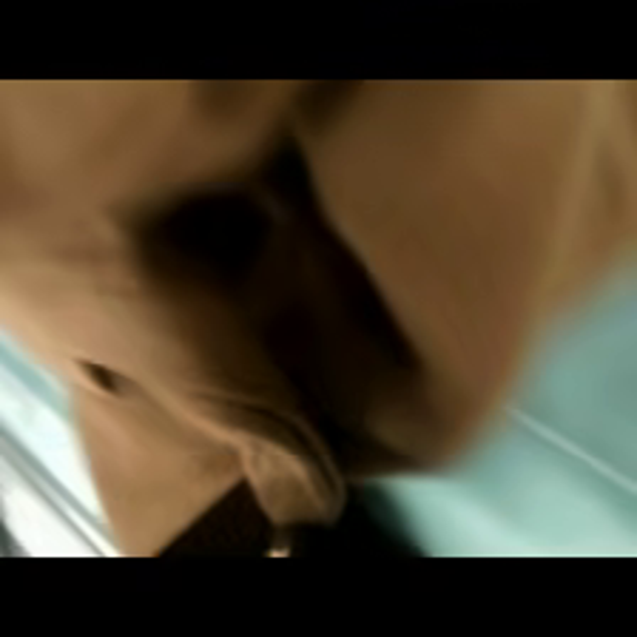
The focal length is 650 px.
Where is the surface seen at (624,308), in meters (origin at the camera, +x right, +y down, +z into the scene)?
(0.056, -0.007, 0.105)

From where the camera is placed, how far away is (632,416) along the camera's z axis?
0.111m

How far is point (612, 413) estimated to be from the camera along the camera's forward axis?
0.372 feet

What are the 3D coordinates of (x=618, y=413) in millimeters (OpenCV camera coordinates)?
(59, 10, 113)

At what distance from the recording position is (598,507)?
0.123 m

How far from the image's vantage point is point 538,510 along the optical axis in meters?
0.135

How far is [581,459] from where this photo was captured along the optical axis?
122 mm

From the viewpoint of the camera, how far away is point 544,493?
132mm

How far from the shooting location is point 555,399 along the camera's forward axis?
120 mm

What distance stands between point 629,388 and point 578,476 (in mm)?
23

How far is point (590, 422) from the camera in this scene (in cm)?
11.8

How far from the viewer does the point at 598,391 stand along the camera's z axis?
4.48 inches

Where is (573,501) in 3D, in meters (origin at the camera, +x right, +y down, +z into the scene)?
(0.058, 0.029, 0.127)
